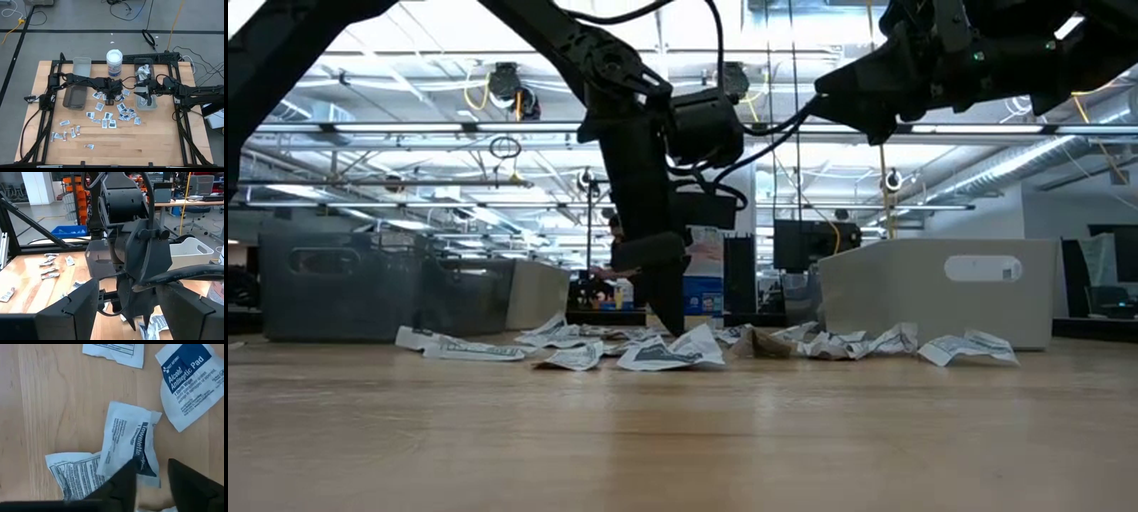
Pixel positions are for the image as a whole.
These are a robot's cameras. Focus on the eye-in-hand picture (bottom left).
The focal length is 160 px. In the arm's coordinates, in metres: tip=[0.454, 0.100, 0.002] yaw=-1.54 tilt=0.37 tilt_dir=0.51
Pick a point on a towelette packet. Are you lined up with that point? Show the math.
Towelette packet: pixel (129, 442)
Spot straight below the gripper: (150, 464)
Offset right in the picture: about -0.014 m
Offset up in the picture: about 0.015 m
Picture right, in the arm's axes = (cos(yaw), sin(yaw)) = (cos(-1.54), sin(-1.54)) = (0.031, -1.000)
Picture up, in the arm's axes = (-sin(yaw), cos(yaw)) = (1.000, 0.031)
Move = offset right * picture right + offset up * picture up = -0.014 * (0.031, -1.000) + 0.015 * (1.000, 0.031) = (0.015, 0.014) m
Target = tip + move = (0.454, 0.100) + (0.015, 0.014) = (0.469, 0.114) m
Distance to move = sqrt(0.015^2 + 0.014^2) = 0.021 m
Lined up (within 0.02 m)? 0.021 >= 0.02, so no
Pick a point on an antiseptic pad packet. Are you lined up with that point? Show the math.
Antiseptic pad packet: pixel (194, 381)
Spot straight below the gripper: (150, 464)
Offset right in the picture: about 0.028 m
Offset up in the picture: about 0.053 m
Picture right, in the arm's axes = (cos(yaw), sin(yaw)) = (cos(-1.54), sin(-1.54)) = (0.031, -1.000)
Picture up, in the arm's axes = (-sin(yaw), cos(yaw)) = (1.000, 0.031)
Move = offset right * picture right + offset up * picture up = 0.028 * (0.031, -1.000) + 0.053 * (1.000, 0.031) = (0.054, -0.026) m
Target = tip + move = (0.454, 0.100) + (0.054, -0.026) = (0.508, 0.074) m
Distance to move = sqrt(0.054^2 + (-0.026)^2) = 0.060 m
Lined up (within 0.02 m)? 0.060 >= 0.02, so no
